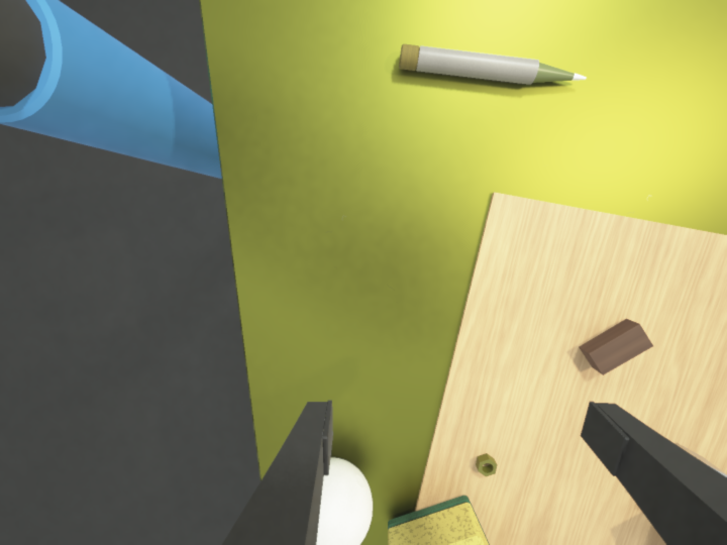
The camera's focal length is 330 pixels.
| farther from camera (the block seen at (616, 346) vs the spot at (115, 335)) | The spot at (115, 335). |
| depth diff the nut seen at (488, 468) - the marker seen at (481, 66) | 0.050 m. |
| depth at the bulb seen at (344, 506) | 0.211 m. |
